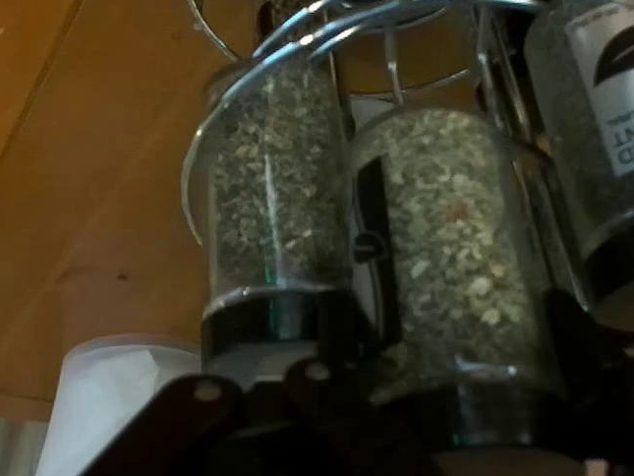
From the camera's point of view, is the surface at x=100, y=354 more than 32 cm away? (Y/N)
=> Y
Find which of the surface at x=193, y=311 and the surface at x=156, y=245 lies farther from the camera.
=> surface at x=193, y=311
What's the straight distance from the surface at x=193, y=311 over to the surface at x=156, y=245 (cm)? No need to be exact. Number only.
=> 12
From the surface at x=21, y=315, how far is the surface at x=145, y=93 (cm)? No need to be exact. Number only.
=> 31
Is the surface at x=21, y=315 farther from the camera than the surface at x=310, y=327, or is it the other way around?
=> surface at x=21, y=315
What's the distance from my viewpoint to the surface at x=145, y=93 (cm)? No need to be exact. Number only.
=> 41
What's the distance to the surface at x=11, y=286 from the camera position (cm)? No need to be exact. Number only.
=> 58
Compute the norm of the vector from the surface at x=310, y=327 to the surface at x=100, y=354. [cm] No need to be exact. Number only.
=> 57
